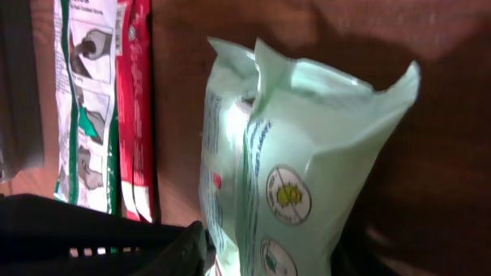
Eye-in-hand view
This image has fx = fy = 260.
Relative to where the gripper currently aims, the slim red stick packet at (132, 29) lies 75 millimetres to the left and 69 millimetres up.
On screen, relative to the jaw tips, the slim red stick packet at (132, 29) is higher.
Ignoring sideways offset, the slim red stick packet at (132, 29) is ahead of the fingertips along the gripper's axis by 98 millimetres.
